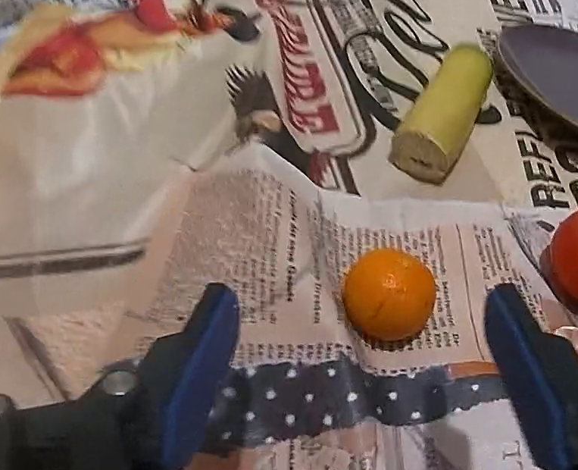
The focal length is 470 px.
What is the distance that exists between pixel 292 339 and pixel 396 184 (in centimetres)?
11.3

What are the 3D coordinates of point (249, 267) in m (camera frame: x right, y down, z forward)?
(-0.016, 0.013, 0.187)

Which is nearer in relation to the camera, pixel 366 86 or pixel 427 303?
pixel 427 303

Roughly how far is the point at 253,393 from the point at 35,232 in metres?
0.146

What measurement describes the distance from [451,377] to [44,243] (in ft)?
0.674

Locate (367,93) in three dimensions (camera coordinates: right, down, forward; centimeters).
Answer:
(4.8, -8.8, 28.0)

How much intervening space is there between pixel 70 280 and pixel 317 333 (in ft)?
0.442

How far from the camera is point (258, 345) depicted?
172 mm

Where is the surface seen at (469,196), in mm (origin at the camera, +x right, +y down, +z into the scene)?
(96, -19, 234)

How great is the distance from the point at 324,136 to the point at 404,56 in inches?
4.28

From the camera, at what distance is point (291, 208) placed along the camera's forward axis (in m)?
0.204

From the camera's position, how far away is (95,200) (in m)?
0.234

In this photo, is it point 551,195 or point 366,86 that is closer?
point 551,195

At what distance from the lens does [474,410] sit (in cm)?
16.0

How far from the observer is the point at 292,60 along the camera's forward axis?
0.304m

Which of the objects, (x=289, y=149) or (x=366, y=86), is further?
(x=366, y=86)

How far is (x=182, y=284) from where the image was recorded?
0.197 meters

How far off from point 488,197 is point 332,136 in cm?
9.5

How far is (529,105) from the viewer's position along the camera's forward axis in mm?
280

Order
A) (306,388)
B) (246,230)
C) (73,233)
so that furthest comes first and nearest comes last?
1. (73,233)
2. (246,230)
3. (306,388)

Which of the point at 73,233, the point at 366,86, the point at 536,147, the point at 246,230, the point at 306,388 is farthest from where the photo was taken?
the point at 366,86

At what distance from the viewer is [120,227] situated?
0.767 ft

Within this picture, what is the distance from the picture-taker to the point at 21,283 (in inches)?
8.56
